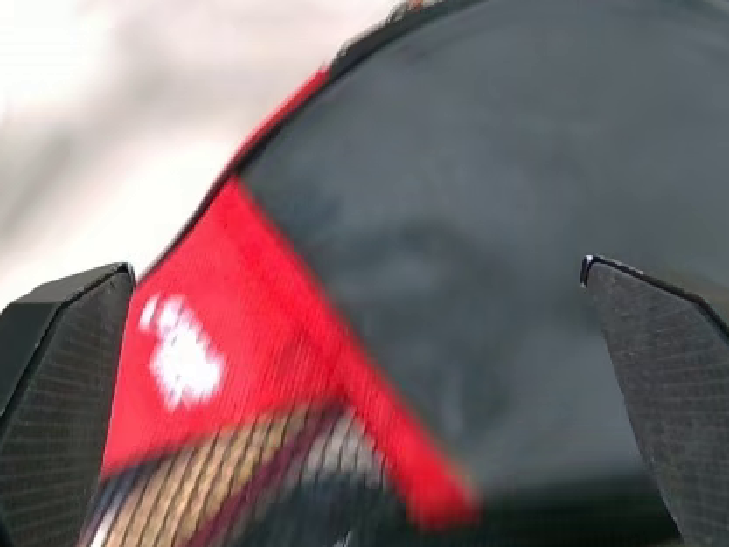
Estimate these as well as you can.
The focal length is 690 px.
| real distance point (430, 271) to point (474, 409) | 4.1 cm. |
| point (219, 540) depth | 16.8 cm. |
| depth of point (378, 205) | 21.1 cm. |
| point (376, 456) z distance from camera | 17.5 cm. |
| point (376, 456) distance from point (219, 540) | 4.3 cm. |
